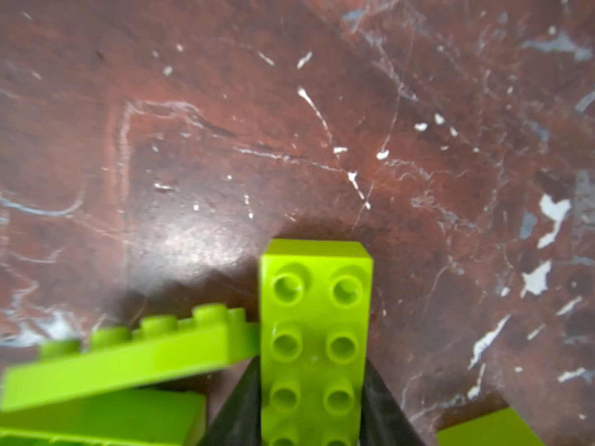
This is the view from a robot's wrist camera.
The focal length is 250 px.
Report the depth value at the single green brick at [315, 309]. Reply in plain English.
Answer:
From where the picture was taken, the single green brick at [315, 309] is about 7.2 cm away.
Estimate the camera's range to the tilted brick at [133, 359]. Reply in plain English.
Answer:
The camera is separated from the tilted brick at [133, 359] by 7.7 cm.
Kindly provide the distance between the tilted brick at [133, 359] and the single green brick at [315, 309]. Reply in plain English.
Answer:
The 3D distance between the tilted brick at [133, 359] and the single green brick at [315, 309] comes to 5.6 cm.
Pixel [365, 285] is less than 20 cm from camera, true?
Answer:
yes
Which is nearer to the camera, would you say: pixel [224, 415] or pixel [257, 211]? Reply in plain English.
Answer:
In the comparison between pixel [224, 415] and pixel [257, 211], the closer to the camera is pixel [224, 415].
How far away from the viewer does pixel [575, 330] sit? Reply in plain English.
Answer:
Measured from the camera, pixel [575, 330] is 9.0 cm away.
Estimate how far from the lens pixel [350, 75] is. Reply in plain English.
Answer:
As far as I can tell, pixel [350, 75] is 8.0 cm from the camera.
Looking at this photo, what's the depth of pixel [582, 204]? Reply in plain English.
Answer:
Pixel [582, 204] is at a depth of 8.3 cm.
